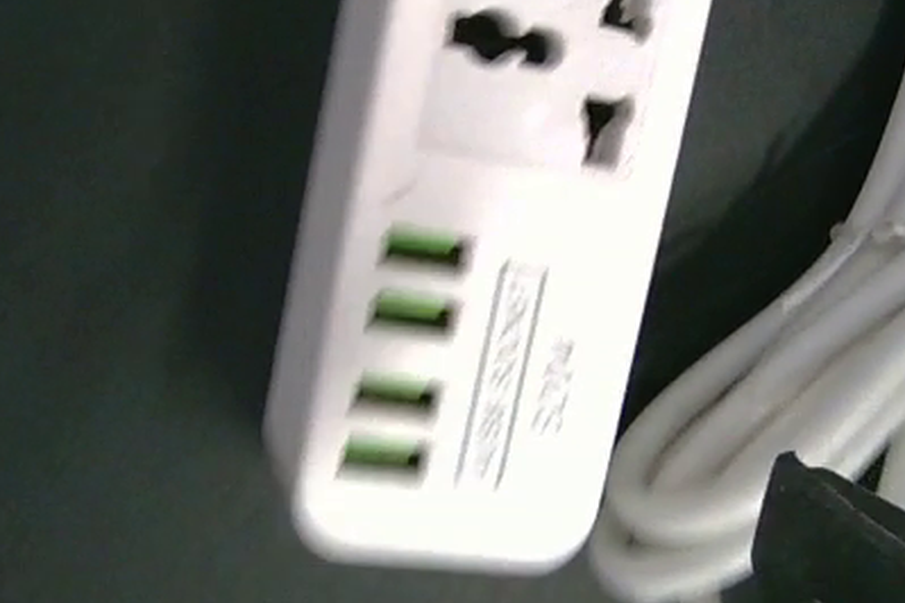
**Is the gripper pointing at the white power strip at (527, 109) tightly enough, meaning within 0.02m?**
no

**What's the remaining forward stroke to the white power strip at (527, 109)? Answer in a sentence.**
For the fingertips to be even with the white power strip at (527, 109), the arm must advance 0.047m.

